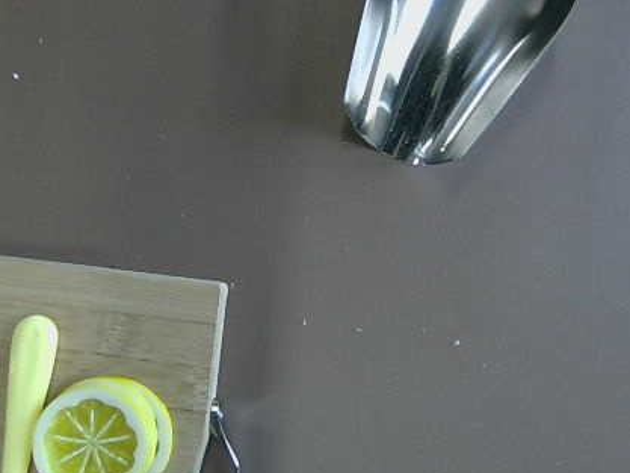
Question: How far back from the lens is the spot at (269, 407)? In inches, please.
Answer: 15 inches

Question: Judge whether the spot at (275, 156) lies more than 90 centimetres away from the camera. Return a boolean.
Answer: false

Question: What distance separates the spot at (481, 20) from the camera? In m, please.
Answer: 0.34 metres

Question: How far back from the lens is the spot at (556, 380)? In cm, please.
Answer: 37 centimetres

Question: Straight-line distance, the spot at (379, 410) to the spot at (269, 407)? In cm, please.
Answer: 6 centimetres

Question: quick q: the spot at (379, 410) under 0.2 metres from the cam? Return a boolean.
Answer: false

